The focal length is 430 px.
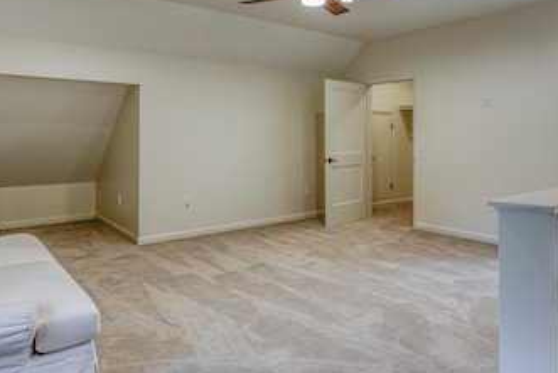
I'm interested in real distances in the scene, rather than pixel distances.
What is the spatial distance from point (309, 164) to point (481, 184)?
8.51ft

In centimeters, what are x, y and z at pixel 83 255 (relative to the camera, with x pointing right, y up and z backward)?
(-202, -69, -485)

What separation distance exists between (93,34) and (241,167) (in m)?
2.37

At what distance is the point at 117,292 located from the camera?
3743 mm

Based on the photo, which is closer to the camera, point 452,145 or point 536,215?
point 536,215

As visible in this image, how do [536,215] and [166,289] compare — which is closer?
[536,215]

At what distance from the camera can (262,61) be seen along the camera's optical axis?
5804 mm

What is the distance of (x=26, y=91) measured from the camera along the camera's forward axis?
488 cm

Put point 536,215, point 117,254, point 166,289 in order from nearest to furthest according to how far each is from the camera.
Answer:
1. point 536,215
2. point 166,289
3. point 117,254

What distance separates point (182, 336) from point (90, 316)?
90 centimetres

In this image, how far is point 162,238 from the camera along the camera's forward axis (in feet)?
17.5

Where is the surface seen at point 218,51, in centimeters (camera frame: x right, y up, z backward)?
(-73, 170, -532)

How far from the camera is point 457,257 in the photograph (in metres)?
4.34

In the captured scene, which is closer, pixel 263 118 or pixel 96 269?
pixel 96 269

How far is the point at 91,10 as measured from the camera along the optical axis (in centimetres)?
422

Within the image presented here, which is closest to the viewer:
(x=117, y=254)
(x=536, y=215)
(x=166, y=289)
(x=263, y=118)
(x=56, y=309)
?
(x=536, y=215)

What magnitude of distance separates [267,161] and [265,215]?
0.76 meters

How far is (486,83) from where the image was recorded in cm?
463

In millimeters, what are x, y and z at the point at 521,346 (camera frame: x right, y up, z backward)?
(596, -386, -1041)

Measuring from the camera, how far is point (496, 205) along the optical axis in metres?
1.03

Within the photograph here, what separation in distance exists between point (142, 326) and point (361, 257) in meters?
2.27

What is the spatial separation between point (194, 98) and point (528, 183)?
3.99m

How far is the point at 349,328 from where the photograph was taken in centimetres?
294
